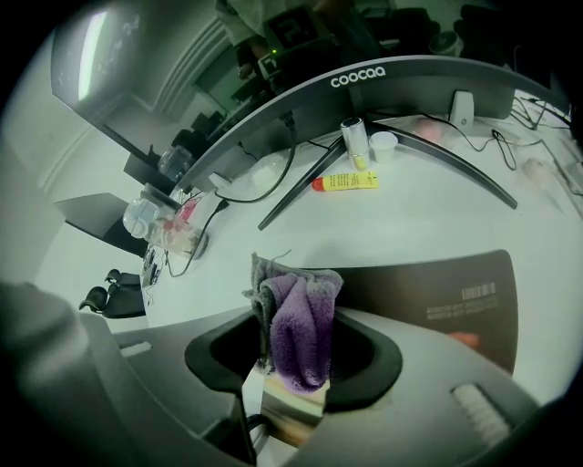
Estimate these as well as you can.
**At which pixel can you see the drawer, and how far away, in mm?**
I don't see any drawer in this image.

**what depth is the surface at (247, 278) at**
181mm.

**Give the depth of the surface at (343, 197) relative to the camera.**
155mm.

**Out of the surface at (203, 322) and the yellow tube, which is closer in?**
The surface at (203, 322).

